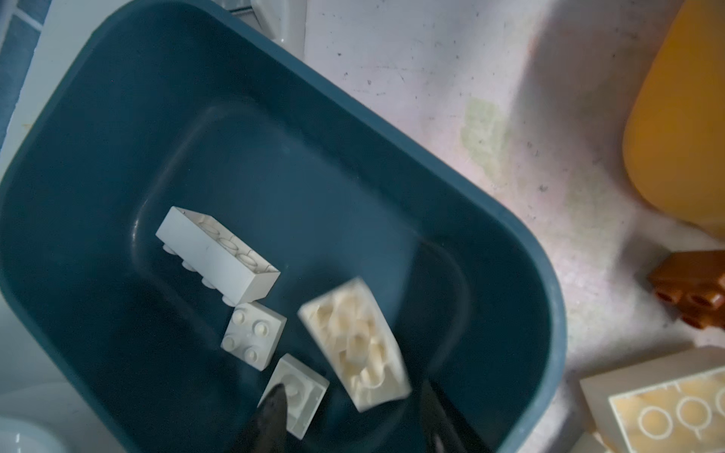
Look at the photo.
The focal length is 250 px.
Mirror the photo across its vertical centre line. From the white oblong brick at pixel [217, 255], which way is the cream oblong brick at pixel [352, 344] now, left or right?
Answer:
left
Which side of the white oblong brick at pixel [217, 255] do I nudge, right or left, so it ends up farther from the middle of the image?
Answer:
right
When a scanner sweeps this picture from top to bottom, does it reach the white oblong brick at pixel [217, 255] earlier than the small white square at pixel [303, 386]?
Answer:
yes
